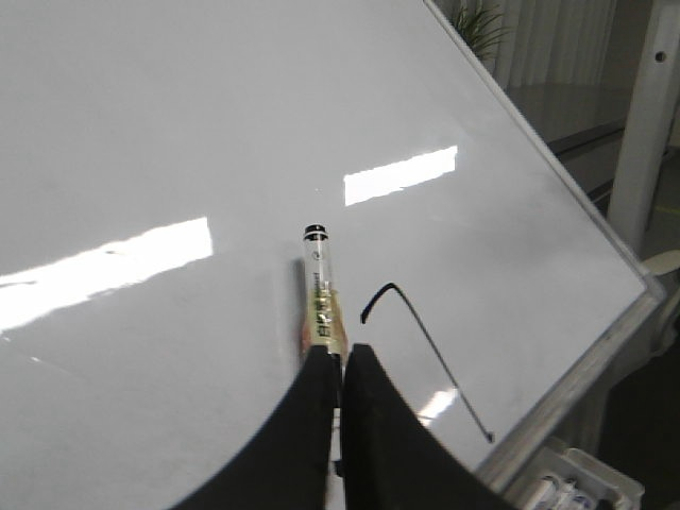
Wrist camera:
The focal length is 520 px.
> Point (358, 198) — depth?
A. 39.5 centimetres B. 22.4 centimetres
A
> Point (296, 457) — depth?
A. 3.6 centimetres B. 14.1 centimetres C. 7.1 centimetres
C
> Point (28, 305) — depth?
A. 40.7 centimetres B. 25.6 centimetres
B
> Point (14, 429) — depth?
A. 2.2 centimetres B. 23.1 centimetres C. 4.8 centimetres D. 10.5 centimetres
B
